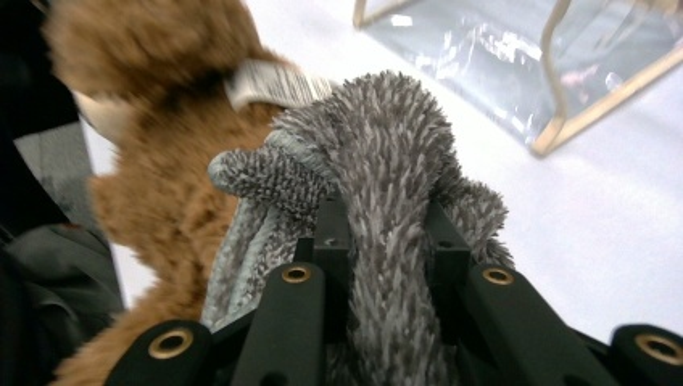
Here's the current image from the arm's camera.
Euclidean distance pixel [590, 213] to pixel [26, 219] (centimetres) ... 63
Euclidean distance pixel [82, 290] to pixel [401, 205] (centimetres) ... 40
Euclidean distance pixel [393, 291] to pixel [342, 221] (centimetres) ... 2
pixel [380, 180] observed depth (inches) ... 3
